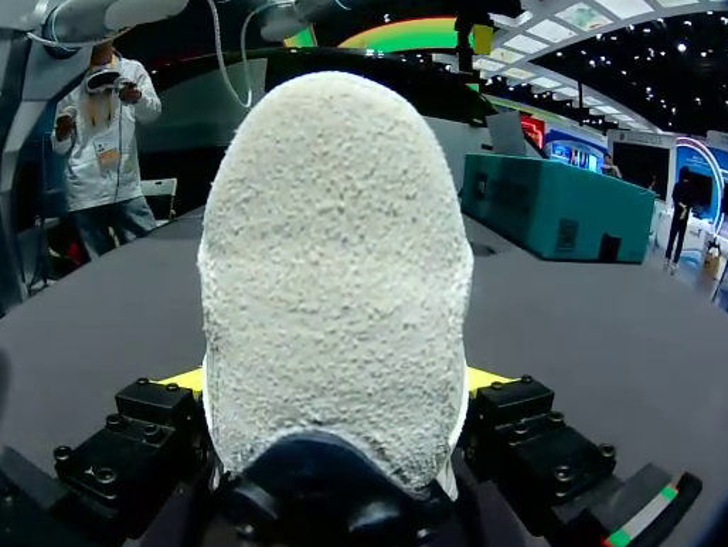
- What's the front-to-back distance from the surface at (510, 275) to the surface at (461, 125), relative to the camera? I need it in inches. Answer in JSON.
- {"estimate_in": 79.6}
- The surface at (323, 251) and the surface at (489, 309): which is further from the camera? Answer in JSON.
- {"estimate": "surface at (489, 309)"}
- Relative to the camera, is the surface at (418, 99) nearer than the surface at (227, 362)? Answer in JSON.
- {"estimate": false}
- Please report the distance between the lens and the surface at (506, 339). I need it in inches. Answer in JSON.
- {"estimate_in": 7.9}
